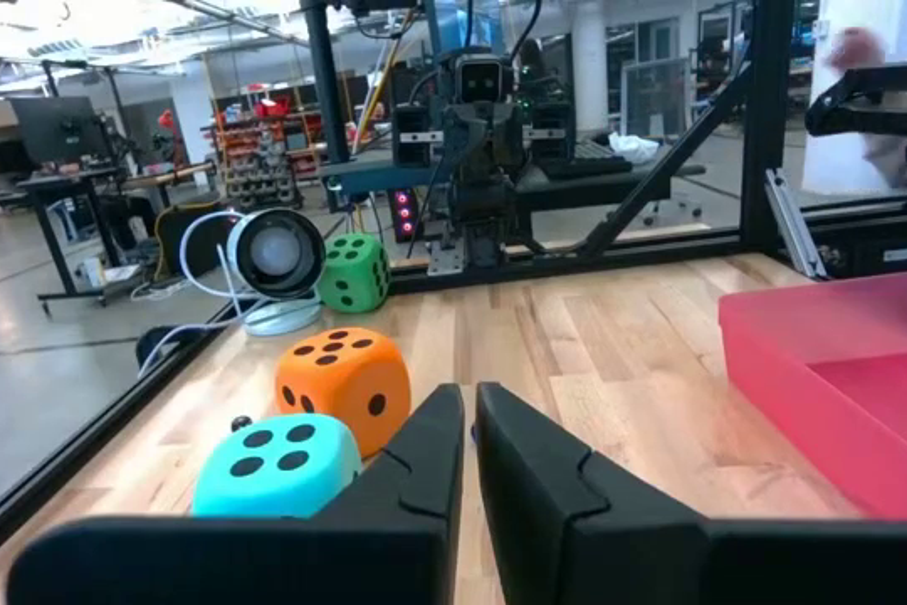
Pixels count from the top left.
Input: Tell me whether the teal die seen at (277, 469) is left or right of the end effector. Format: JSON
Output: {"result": "left"}
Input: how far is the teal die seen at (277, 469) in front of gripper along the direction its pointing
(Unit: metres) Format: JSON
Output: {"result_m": 0.138}
